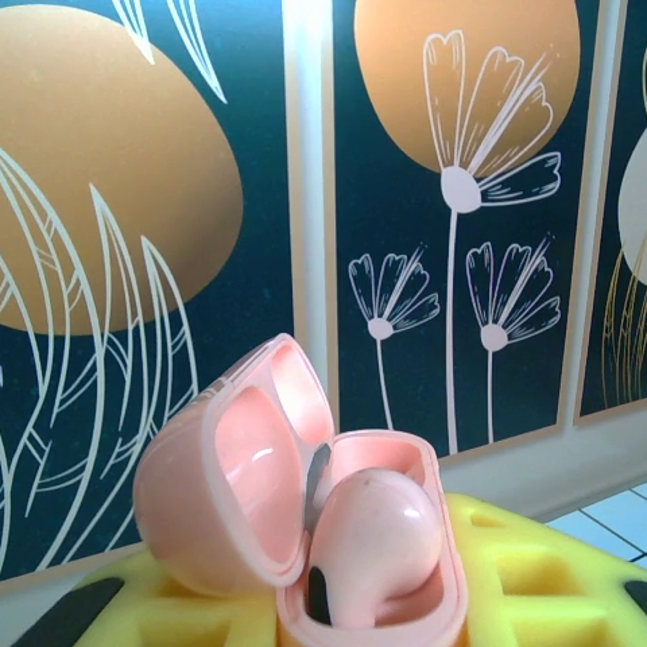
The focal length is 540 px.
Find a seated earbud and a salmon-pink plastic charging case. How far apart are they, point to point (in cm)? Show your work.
Seated earbud: pixel (378, 533), depth ~ 5.8 cm
Salmon-pink plastic charging case: pixel (225, 495), depth ~ 5.6 cm
Difference in the image plane ~ 1.7 cm
Depth difference = 5.8 - 5.6 = 0.2 cm
Distance = sqrt(difference in the image plane**2 + depth difference**2) = sqrt(1.7**2 + 0.2**2) = 1.7 cm
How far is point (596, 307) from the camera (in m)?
0.671
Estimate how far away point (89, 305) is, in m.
0.406
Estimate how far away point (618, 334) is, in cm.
70.3
